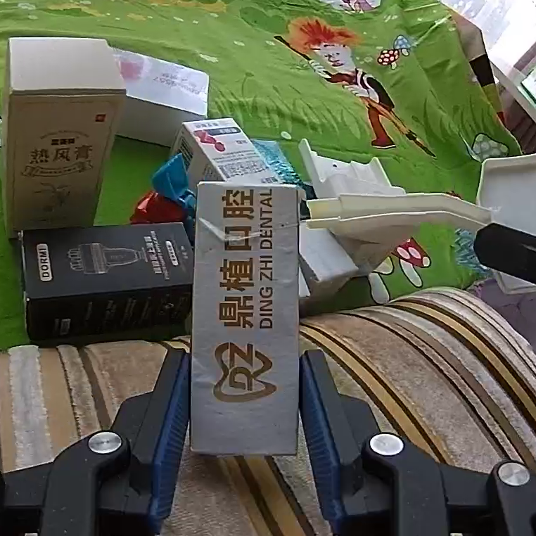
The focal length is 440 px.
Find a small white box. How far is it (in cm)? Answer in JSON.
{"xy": [247, 273], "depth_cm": 12.0}
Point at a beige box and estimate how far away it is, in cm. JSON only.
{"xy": [64, 89], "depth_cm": 15.8}
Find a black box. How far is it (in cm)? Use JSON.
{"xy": [126, 276], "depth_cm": 18.7}
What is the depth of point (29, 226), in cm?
21.0
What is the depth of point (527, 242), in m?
0.14
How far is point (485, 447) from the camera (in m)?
0.15
